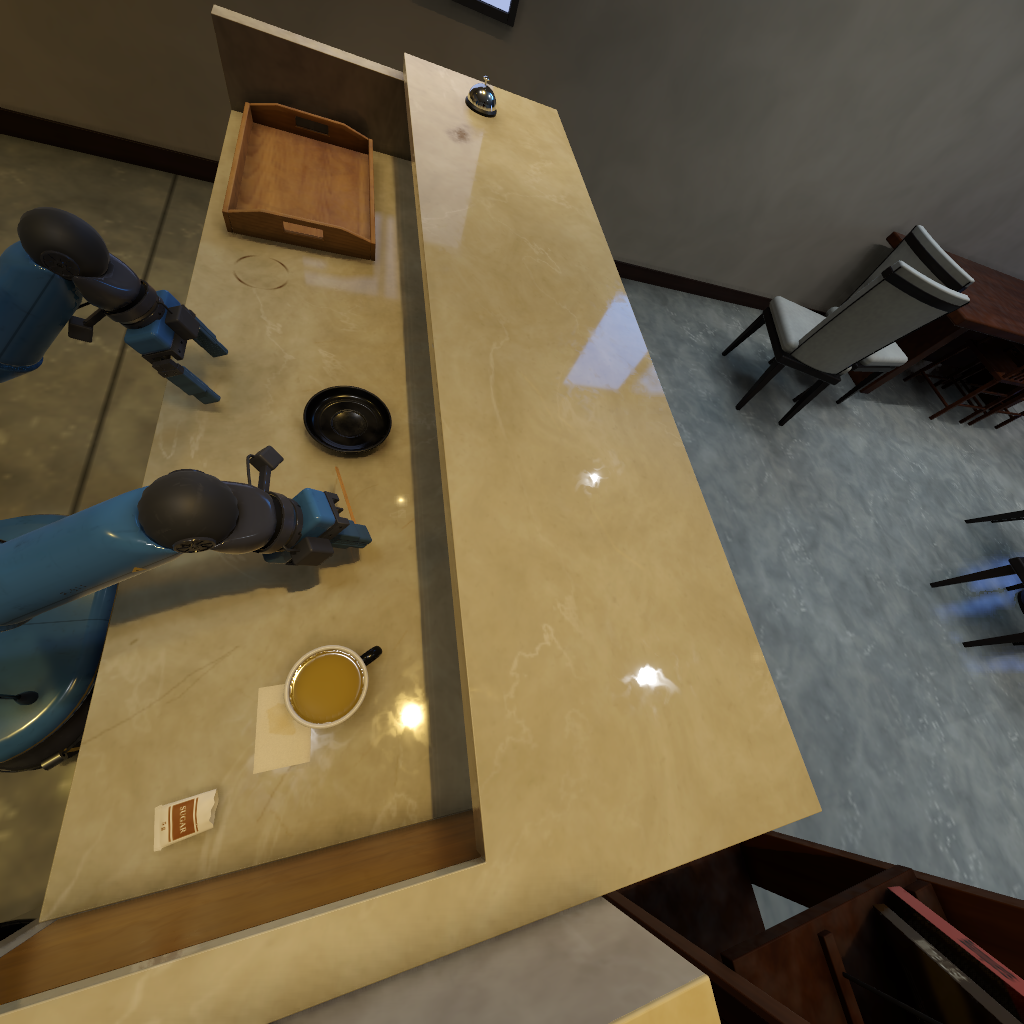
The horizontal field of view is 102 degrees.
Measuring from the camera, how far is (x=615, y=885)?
0.420 m

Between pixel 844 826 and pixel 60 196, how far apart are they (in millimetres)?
4178

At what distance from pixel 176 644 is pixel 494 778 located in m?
0.475

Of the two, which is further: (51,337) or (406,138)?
(406,138)

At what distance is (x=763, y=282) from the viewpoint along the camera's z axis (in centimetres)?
314.3

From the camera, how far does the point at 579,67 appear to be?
1.883 m

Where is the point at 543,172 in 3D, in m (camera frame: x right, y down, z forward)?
(0.080, -0.858, 1.033)

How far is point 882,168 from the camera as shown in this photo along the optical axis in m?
2.501

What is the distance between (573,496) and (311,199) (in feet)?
3.427

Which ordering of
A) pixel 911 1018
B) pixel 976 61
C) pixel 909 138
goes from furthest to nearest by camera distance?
pixel 909 138
pixel 976 61
pixel 911 1018

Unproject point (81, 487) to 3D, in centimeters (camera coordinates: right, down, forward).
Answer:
(-138.0, -7.9, 131.0)

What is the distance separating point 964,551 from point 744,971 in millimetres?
3556

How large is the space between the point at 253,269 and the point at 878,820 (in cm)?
287.6

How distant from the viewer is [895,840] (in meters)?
1.685

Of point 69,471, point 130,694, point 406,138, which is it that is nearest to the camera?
point 130,694

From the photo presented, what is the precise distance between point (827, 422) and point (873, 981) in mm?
3196

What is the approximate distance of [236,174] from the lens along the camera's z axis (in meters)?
0.933

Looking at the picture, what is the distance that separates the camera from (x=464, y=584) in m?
0.507

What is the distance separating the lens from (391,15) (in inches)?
65.24

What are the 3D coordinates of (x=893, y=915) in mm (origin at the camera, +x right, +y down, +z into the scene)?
(588, 622, 630)

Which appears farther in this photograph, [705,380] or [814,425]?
[814,425]

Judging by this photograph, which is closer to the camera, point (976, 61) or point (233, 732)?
point (233, 732)

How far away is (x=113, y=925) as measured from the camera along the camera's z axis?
1.288 ft
